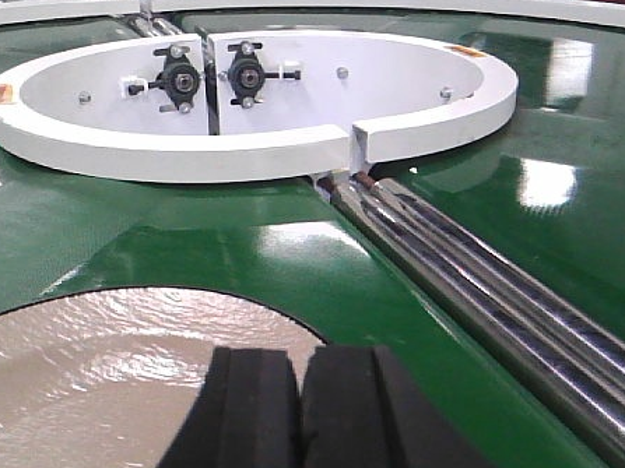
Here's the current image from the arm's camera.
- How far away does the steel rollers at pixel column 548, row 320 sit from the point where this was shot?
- 43.1 centimeters
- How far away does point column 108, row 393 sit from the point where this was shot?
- 33.3 centimeters
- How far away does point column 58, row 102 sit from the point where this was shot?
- 92.6 centimeters
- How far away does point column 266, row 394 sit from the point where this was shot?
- 10.0 centimeters
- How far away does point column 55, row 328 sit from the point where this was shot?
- 35.5 centimeters
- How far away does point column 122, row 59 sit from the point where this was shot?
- 102.7 centimeters
